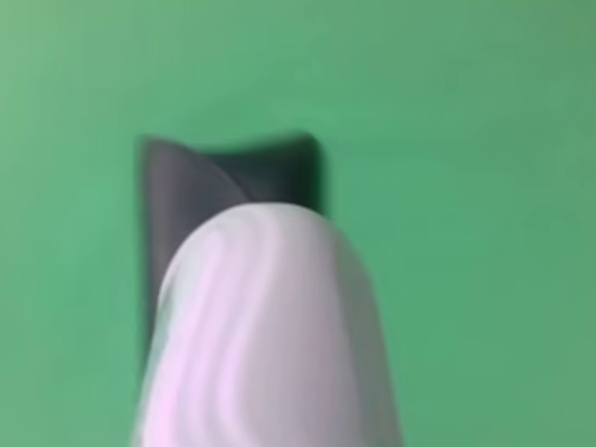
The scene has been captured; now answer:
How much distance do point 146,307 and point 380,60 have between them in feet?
0.476

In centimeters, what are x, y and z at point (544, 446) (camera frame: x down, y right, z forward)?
(7.2, 7.9, 33.6)

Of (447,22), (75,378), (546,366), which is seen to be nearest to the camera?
(546,366)

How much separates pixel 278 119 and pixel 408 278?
0.318ft

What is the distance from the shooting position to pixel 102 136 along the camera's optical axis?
1.619 feet

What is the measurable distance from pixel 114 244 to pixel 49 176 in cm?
6.3

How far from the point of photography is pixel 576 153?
14.05 inches

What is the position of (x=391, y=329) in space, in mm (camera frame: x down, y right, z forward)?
(39, 34, 378)

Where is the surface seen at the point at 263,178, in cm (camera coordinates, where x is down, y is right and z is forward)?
(-1.8, -1.4, 42.0)

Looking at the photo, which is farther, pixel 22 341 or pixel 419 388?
pixel 22 341

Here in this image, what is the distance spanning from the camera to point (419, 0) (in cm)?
40.9

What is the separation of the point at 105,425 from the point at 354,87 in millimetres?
181

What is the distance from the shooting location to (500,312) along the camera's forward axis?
356mm

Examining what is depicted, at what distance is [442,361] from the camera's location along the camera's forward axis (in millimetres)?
363

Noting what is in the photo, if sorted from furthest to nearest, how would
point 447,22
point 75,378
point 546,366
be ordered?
1. point 75,378
2. point 447,22
3. point 546,366

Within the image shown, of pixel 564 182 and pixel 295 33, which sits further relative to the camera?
pixel 295 33

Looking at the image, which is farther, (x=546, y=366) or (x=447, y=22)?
(x=447, y=22)

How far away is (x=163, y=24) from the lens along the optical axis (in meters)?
0.488

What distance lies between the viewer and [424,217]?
1.255ft

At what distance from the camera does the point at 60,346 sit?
47.5 cm

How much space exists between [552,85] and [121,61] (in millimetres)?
219

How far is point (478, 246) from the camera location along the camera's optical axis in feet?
1.205

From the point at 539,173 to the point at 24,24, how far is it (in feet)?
1.006
